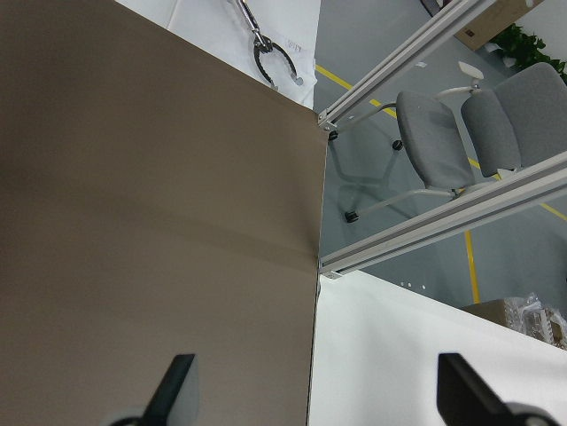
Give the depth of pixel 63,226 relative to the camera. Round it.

Around 50cm.

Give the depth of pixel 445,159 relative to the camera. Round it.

Around 168cm.

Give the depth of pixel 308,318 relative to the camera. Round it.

Around 63cm.

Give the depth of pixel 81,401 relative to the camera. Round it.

Around 43cm.

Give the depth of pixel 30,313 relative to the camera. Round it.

Around 44cm.

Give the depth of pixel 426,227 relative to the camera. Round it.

Around 52cm.

